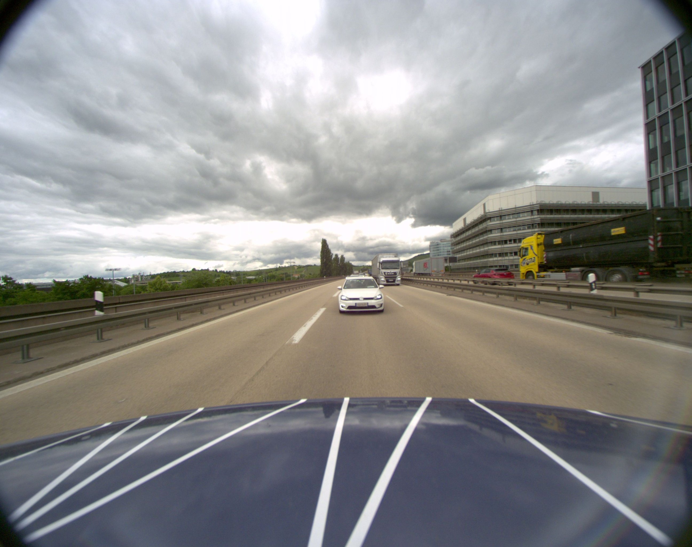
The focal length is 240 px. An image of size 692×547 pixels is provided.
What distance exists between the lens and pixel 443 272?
143 feet

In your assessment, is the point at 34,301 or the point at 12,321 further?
the point at 34,301

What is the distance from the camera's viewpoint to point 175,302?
980 centimetres

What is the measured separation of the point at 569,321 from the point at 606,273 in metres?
10.5

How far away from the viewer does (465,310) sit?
1011 cm

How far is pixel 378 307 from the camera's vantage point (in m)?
10.8

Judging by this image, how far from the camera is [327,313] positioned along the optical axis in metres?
10.7

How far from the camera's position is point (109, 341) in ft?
21.5

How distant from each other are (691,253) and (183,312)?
19.9 metres

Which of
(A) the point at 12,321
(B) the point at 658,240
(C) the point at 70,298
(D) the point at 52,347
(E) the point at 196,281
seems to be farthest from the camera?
(E) the point at 196,281

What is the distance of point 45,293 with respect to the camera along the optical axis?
44.8m

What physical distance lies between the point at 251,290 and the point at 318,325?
10.5 meters

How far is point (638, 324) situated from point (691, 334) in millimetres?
1035

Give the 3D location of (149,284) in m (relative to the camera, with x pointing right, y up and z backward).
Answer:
(-50.33, -2.09, -61.67)

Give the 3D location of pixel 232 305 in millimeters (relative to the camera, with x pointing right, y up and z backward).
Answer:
(-6534, -1659, -13764)

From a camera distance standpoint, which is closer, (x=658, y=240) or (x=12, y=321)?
(x=12, y=321)

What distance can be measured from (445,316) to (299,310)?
6.54m

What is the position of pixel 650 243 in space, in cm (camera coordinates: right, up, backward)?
(1412, 153, -1132)

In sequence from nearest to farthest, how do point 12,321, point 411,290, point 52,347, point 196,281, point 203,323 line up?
1. point 52,347
2. point 12,321
3. point 203,323
4. point 411,290
5. point 196,281

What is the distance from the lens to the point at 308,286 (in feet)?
108

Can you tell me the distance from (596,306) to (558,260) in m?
12.8

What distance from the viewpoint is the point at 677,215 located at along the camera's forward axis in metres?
10.4

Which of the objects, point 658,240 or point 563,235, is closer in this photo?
point 658,240
